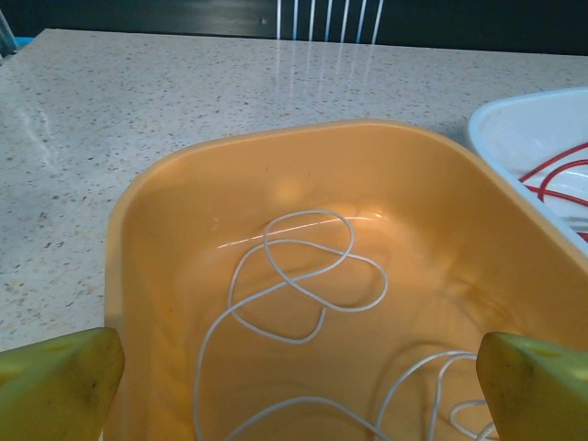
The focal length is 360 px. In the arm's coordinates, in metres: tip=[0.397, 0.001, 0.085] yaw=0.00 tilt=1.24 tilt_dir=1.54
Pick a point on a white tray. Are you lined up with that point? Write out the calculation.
White tray: at (519, 132)
Where the gripper would land if it went straight down: (287, 424)
Gap right in the picture ≈ 0.141 m
Gap up in the picture ≈ 0.156 m
Picture right, in the arm's axes = (cos(yaw), sin(yaw)) = (cos(0.00), sin(0.00)) = (1.000, 0.000)
Picture up, in the arm's axes = (-sin(yaw), cos(yaw)) = (0.000, 1.000)
Move = gap right × picture right + gap up × picture up = 0.141 × (1.000, 0.000) + 0.156 × (0.000, 1.000) = (0.141, 0.156) m
Goal = tip + move = (0.397, 0.001) + (0.141, 0.156) = (0.538, 0.157) m
Length of the move = √(0.141² + 0.156²) = 0.210 m
Lined up (within 0.02 m)? 0.210 ≥ 0.02, so no
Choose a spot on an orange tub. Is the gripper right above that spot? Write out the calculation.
Orange tub: at (476, 265)
Where the gripper would land if it went straight down: (287, 424)
Gap right in the picture ≈ 0.090 m
Gap up in the picture ≈ 0.064 m
Picture right, in the arm's axes = (cos(yaw), sin(yaw)) = (cos(0.00), sin(0.00)) = (1.000, 0.000)
Picture up, in the arm's axes = (-sin(yaw), cos(yaw)) = (0.000, 1.000)
Move = gap right × picture right + gap up × picture up = 0.090 × (1.000, 0.000) + 0.064 × (0.000, 1.000) = (0.090, 0.064) m
Goal = tip + move = (0.397, 0.001) + (0.090, 0.064) = (0.487, 0.065) m
Length of the move = √(0.090² + 0.064²) = 0.110 m
Lined up (within 0.02 m)? 0.110 ≥ 0.02, so no
